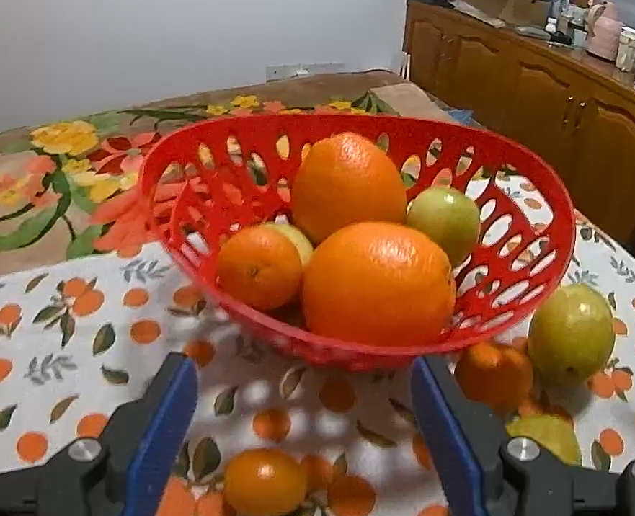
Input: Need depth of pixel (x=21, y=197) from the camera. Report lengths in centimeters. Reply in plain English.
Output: Pixel (x=21, y=197) has a depth from the camera of 82.5 centimeters.
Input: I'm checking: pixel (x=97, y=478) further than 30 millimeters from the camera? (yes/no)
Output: Yes
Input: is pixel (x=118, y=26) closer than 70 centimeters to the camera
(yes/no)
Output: No
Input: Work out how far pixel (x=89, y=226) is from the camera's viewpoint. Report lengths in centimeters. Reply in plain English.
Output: The distance between the lens and pixel (x=89, y=226) is 79.6 centimeters.
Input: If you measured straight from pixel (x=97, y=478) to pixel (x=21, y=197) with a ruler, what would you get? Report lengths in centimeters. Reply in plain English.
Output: The actual distance between pixel (x=97, y=478) and pixel (x=21, y=197) is close to 99.1 centimeters.
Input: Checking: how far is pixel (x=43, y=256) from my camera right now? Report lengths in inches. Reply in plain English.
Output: The range from the camera to pixel (x=43, y=256) is 27.5 inches.
